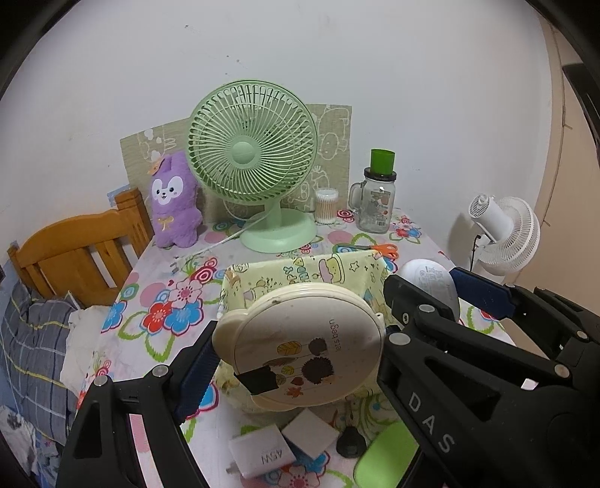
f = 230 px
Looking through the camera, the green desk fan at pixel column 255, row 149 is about 0.299 m away.
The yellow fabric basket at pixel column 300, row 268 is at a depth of 0.286 m.
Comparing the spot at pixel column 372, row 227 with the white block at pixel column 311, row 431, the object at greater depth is the spot at pixel column 372, row 227.
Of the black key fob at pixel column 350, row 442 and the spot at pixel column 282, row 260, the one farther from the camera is the spot at pixel column 282, row 260.
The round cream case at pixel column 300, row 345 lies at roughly 0.096 m from the camera.
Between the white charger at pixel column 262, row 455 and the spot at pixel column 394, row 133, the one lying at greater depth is the spot at pixel column 394, row 133.
